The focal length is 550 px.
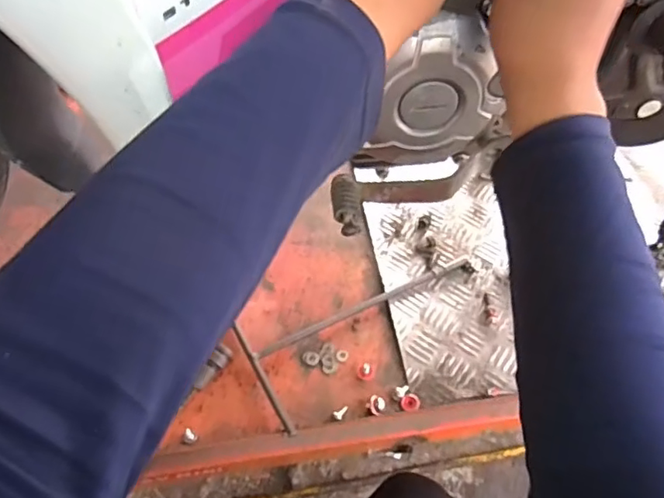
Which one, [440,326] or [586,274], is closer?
[586,274]

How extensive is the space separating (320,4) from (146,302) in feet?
0.522

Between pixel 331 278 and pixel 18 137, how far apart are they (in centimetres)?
36.1

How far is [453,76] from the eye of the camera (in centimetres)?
37.4

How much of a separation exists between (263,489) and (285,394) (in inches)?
16.70

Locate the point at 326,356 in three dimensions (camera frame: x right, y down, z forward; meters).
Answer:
(-0.006, 0.119, 0.608)

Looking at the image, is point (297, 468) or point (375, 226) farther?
point (297, 468)

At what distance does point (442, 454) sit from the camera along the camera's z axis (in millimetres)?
948

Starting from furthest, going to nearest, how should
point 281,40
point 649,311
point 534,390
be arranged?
point 534,390, point 649,311, point 281,40

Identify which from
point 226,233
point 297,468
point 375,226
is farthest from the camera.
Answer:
point 297,468

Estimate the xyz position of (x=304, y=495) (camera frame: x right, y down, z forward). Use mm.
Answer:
(-46, 408, 907)

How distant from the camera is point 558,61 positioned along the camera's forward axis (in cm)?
29.1

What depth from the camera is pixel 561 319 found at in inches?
11.74

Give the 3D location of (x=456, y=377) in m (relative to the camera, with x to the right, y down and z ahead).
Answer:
(0.136, 0.140, 0.598)

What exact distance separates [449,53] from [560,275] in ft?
0.532

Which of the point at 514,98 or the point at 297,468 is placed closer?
the point at 514,98

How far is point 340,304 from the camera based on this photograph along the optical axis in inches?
25.53

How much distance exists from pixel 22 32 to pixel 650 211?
753 millimetres

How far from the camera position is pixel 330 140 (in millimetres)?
250

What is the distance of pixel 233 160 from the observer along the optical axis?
0.217 meters

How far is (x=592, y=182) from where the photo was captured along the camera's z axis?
0.283 meters

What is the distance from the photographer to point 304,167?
24.1cm

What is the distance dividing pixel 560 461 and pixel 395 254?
0.422 m
